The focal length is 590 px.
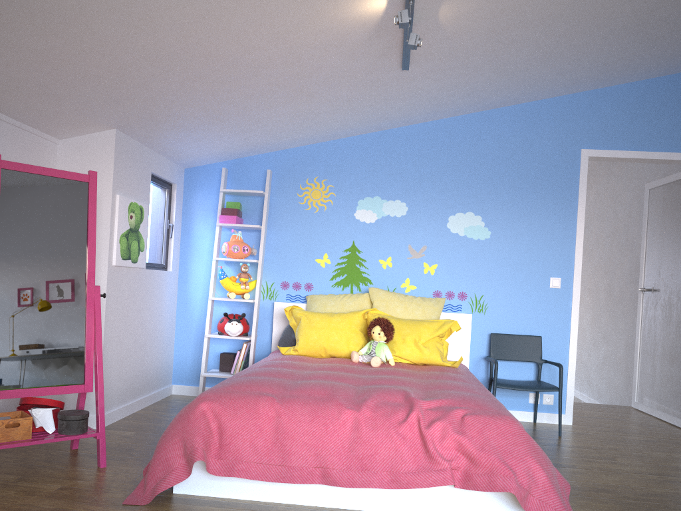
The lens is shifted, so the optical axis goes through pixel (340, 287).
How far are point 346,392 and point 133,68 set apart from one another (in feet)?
6.11

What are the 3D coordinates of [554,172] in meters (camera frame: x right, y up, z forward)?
(1.66, 0.89, 4.56)

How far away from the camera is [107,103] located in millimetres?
3194

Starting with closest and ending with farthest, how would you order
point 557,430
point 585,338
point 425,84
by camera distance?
point 425,84 < point 557,430 < point 585,338

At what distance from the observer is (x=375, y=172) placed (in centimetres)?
468

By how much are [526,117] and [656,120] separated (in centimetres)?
97

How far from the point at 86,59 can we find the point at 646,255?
4.84 meters

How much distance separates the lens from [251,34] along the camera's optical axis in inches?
106

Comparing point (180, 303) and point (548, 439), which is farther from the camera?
point (180, 303)

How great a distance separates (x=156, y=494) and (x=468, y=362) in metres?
2.73

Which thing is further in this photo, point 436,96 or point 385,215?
point 385,215

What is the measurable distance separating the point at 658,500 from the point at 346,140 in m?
3.23

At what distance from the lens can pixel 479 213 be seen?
461 cm

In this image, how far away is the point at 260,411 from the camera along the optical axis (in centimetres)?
262

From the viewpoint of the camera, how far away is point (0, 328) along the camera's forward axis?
2.73 metres

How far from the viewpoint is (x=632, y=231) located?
612 cm

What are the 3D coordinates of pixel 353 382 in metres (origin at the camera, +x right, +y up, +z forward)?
(0.07, -0.50, 3.14)

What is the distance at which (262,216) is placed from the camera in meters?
4.76

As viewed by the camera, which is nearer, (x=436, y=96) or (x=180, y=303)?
(x=436, y=96)

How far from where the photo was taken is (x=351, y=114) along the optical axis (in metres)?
4.13

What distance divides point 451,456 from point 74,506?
1560mm

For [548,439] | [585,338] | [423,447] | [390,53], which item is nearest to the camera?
[423,447]

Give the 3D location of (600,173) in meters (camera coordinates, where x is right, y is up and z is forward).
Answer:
(3.18, 1.40, 7.21)
